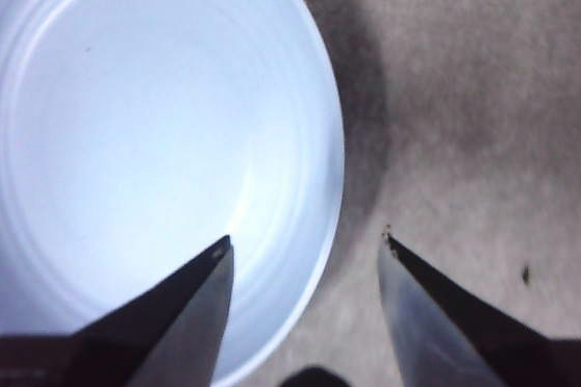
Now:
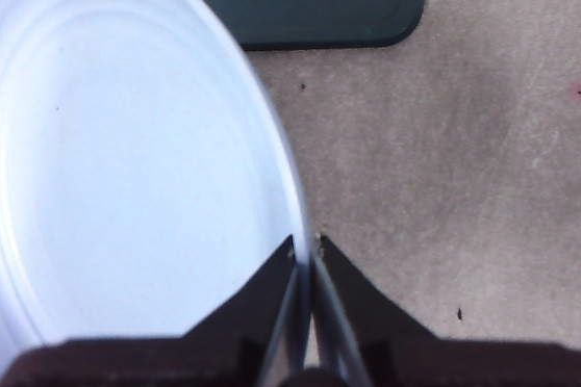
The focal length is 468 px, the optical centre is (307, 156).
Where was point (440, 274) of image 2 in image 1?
[504, 215]
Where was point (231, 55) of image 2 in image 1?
moved
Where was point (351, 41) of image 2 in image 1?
out of view
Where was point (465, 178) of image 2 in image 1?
[572, 65]
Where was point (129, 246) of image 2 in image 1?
out of view
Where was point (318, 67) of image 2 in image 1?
out of view
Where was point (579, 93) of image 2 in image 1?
out of view
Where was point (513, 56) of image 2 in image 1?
out of view
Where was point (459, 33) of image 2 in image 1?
out of view
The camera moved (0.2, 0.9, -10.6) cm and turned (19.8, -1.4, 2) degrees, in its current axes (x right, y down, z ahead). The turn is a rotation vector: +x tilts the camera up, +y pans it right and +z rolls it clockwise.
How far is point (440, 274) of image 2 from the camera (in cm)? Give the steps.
In image 1: (504, 215)
Lens distortion: small
With the camera's turn undone = (504, 215) rotated by (-19.8, 1.4, -2) degrees = (546, 388)
Disparity in y = 388 − 274 = 114 px
Pixels from centre = 388 − 156 = 232 px
Depth = (focal length × move down − pixels from centre × move ahead) ÷ disparity = (468 × 0.9 − 232 × (-10.6)) ÷ 114 = (421.2 − (-2459.2)) ÷ 114 = 2880.4 ÷ 114 = 25.3 cm
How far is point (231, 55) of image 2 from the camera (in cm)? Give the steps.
In image 1: it moved, so can't triangulate
Estimated depth ≈ 12.3 cm
